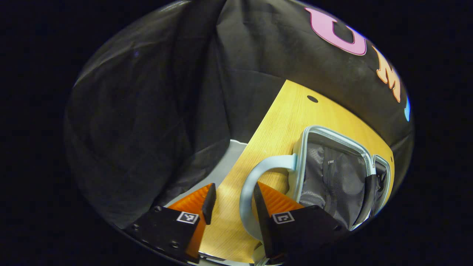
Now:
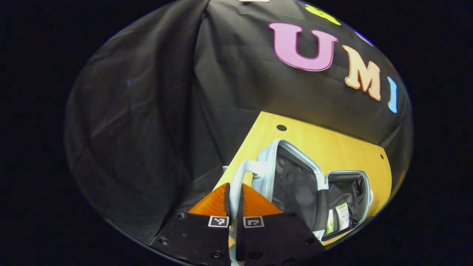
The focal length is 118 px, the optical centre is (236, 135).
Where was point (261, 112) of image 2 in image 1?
[287, 81]
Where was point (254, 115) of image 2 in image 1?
[278, 82]
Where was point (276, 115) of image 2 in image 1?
[304, 87]
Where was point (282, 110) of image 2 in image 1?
[311, 83]
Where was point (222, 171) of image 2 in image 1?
[228, 146]
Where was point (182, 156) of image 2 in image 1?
[185, 121]
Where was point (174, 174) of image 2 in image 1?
[172, 143]
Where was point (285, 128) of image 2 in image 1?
[316, 100]
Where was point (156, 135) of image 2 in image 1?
[157, 85]
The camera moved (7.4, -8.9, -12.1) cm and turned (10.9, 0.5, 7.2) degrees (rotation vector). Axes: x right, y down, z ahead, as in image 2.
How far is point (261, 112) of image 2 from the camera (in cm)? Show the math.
In image 1: (287, 81)
Lens distortion: too large to triangulate
Estimated depth ≈ 68.6 cm
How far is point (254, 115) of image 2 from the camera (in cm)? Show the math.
In image 1: (278, 82)
Lens distortion: too large to triangulate
Estimated depth ≈ 72.5 cm
